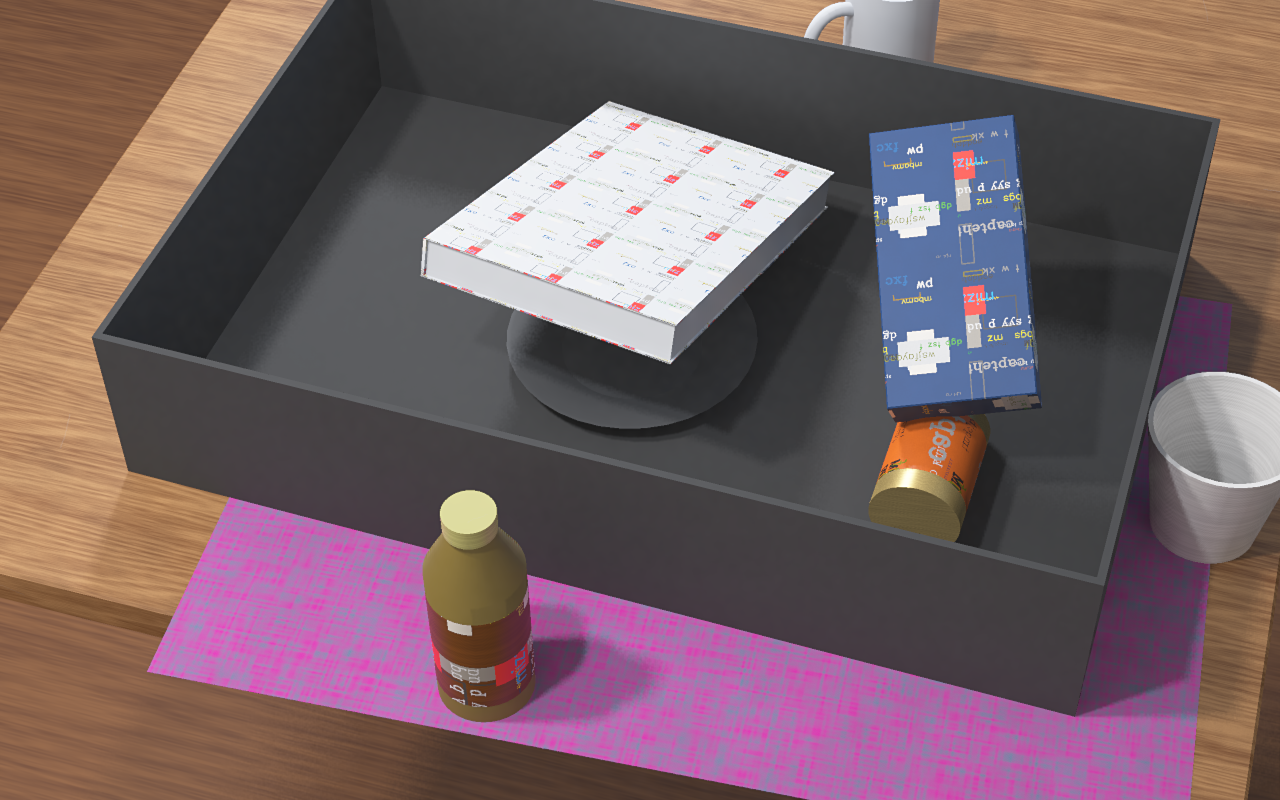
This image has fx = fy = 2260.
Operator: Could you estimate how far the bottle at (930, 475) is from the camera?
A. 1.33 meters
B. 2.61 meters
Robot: A
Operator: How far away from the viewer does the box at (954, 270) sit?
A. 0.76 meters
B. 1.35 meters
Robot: B
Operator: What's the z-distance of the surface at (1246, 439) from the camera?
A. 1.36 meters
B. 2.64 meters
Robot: A
